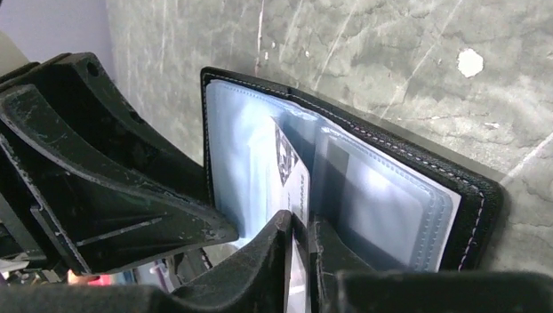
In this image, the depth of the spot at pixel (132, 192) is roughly 194 millimetres.
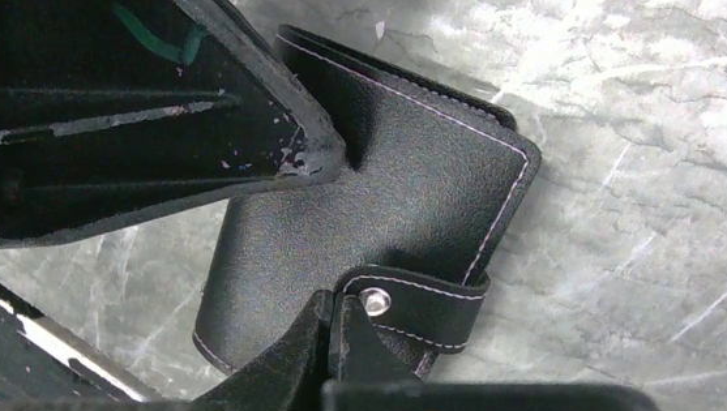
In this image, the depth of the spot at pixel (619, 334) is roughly 152 millimetres.
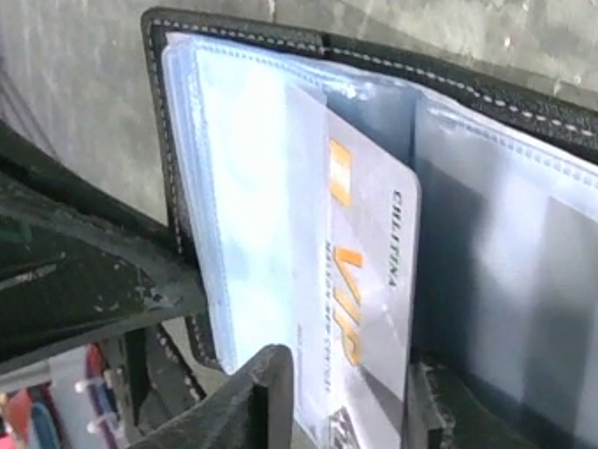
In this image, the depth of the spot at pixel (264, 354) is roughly 139 millimetres.
